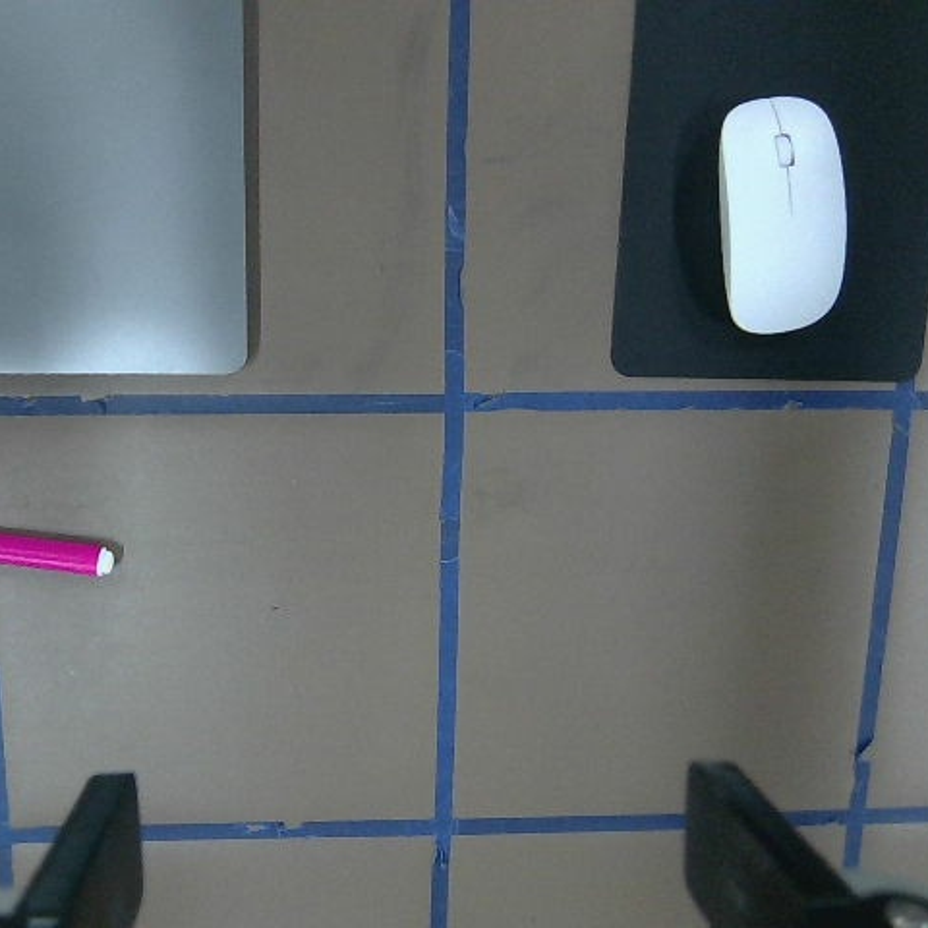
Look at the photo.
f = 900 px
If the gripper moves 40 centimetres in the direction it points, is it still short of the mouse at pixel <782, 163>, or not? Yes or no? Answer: no
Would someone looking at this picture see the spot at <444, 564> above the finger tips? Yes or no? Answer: yes
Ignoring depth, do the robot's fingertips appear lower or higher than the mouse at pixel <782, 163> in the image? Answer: lower
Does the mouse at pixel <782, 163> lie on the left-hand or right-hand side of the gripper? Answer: right
